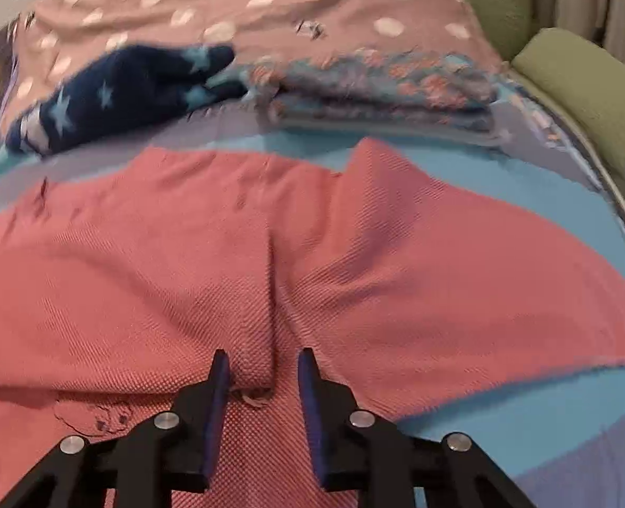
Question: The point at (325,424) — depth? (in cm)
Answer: 7.8cm

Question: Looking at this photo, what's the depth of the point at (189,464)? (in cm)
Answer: 6.0cm

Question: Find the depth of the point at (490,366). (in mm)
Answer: 123mm

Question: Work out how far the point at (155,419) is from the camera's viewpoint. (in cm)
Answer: 7.0cm

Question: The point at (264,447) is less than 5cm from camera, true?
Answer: no

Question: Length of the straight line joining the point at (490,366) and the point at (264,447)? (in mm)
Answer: 102mm

